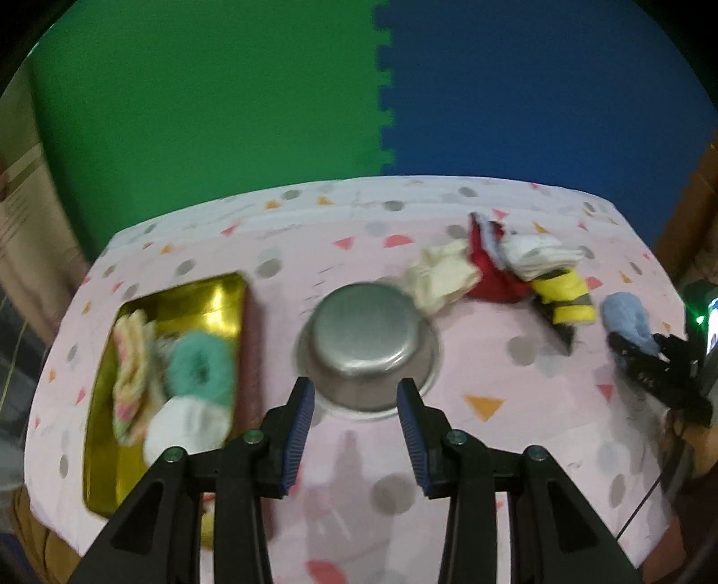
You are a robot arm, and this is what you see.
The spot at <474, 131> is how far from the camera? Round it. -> 38 centimeters
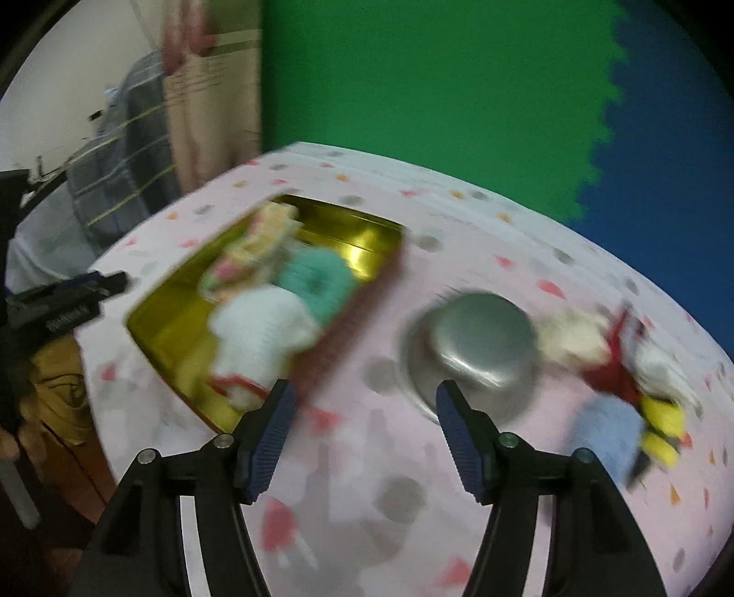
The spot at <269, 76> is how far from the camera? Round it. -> 54 centimeters
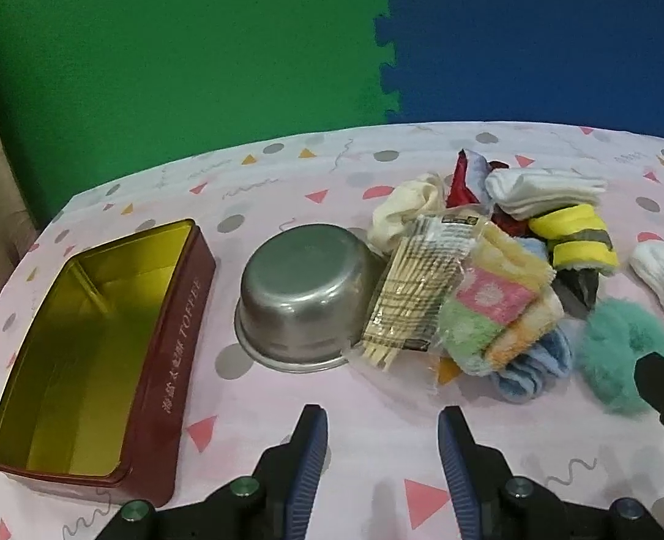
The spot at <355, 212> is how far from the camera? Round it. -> 36 centimeters
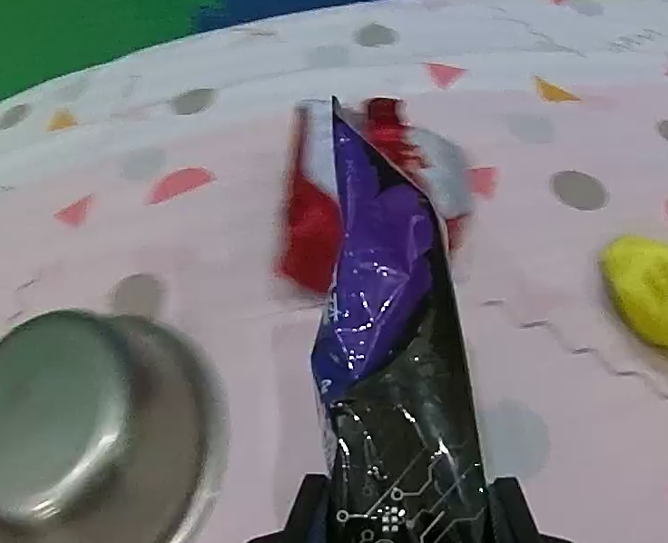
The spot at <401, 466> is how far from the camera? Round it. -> 10 centimeters
